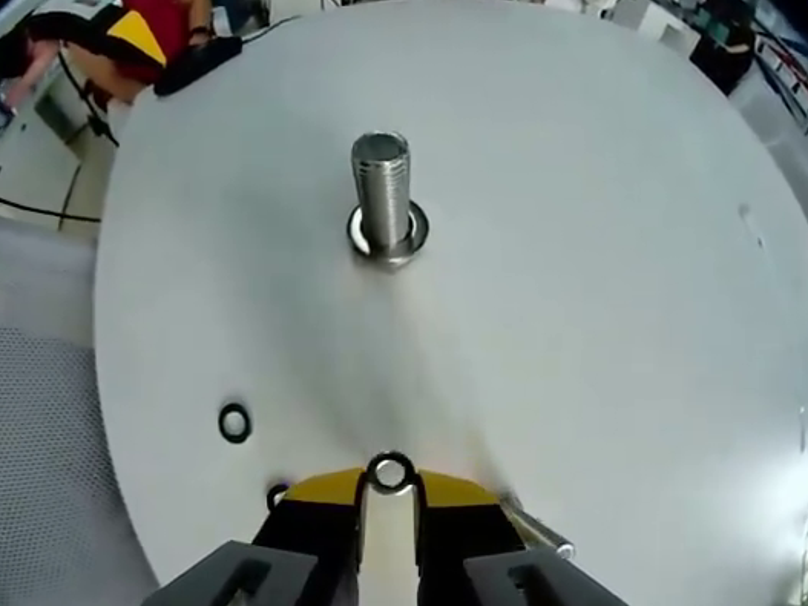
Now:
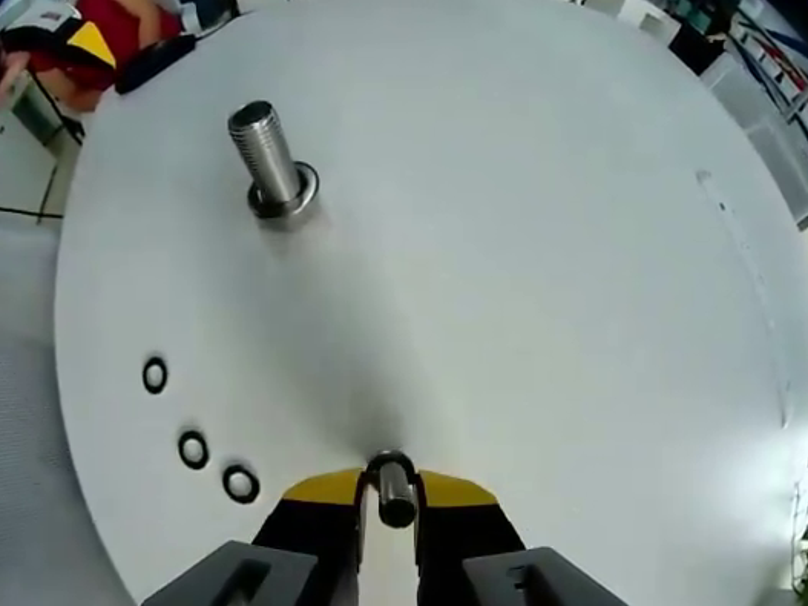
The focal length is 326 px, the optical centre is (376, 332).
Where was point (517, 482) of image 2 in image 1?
[595, 517]
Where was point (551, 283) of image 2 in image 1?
[630, 333]
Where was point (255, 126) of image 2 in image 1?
[384, 165]
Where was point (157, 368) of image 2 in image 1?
[235, 418]
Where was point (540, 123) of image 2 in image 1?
[609, 163]
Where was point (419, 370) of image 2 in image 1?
[523, 423]
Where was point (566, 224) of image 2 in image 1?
[640, 273]
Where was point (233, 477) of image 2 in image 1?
hidden
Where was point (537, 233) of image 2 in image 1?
[618, 284]
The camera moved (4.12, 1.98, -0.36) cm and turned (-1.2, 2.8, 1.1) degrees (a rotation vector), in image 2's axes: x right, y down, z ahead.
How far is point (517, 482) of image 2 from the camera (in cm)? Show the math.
In image 1: (595, 517)
Lens distortion: too large to triangulate
Estimated depth ≈ 12.4 cm
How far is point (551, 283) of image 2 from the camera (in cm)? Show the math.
In image 1: (630, 333)
Lens distortion: too large to triangulate
Estimated depth ≈ 14.6 cm
